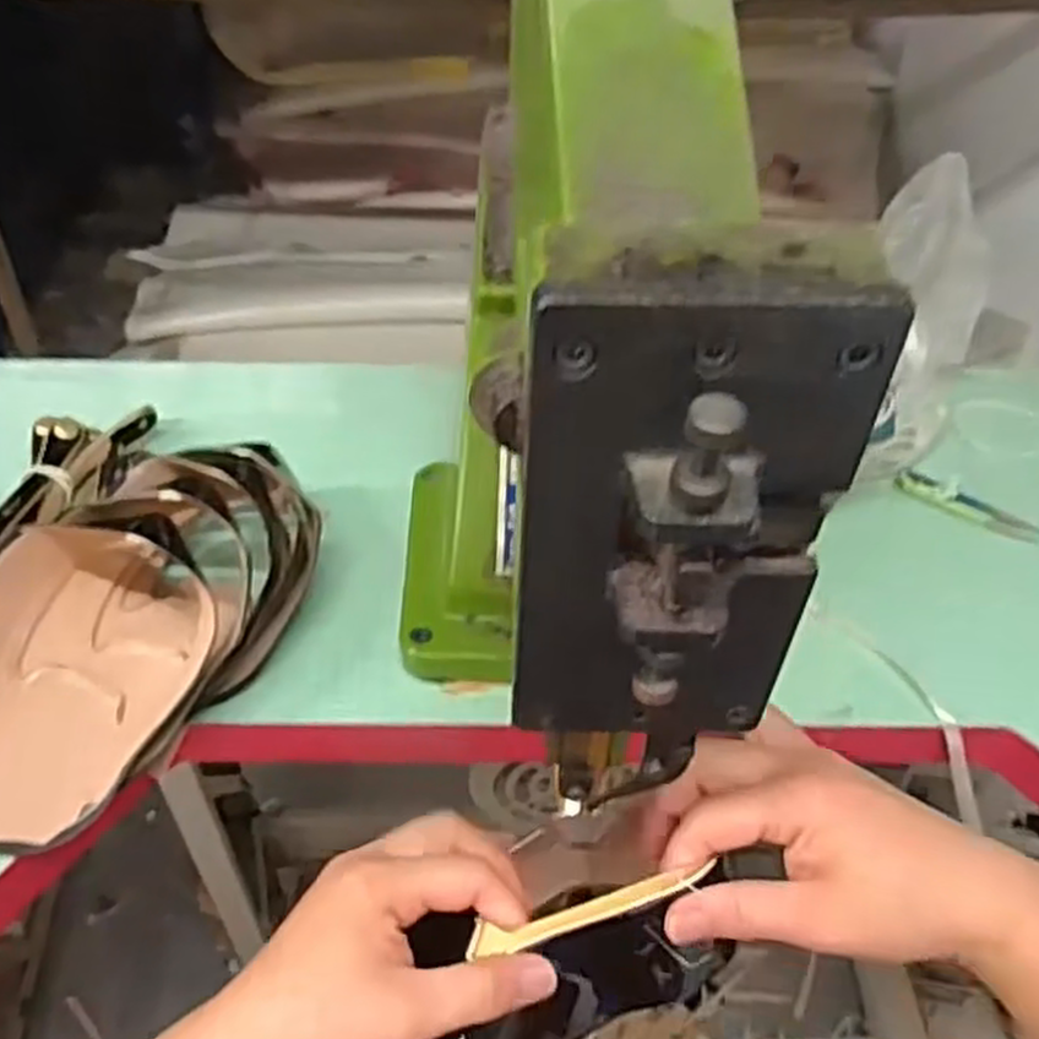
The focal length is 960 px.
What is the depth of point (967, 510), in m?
0.688
